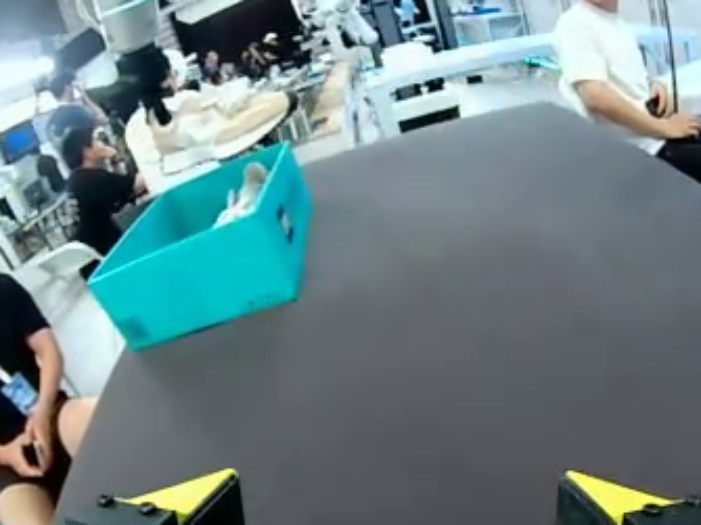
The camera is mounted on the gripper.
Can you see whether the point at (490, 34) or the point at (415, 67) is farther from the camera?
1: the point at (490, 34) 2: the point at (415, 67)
1
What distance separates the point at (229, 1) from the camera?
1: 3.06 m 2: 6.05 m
2
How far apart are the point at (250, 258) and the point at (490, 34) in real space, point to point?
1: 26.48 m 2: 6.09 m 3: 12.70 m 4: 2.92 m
2
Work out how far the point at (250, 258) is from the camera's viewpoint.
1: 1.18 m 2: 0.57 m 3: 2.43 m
2
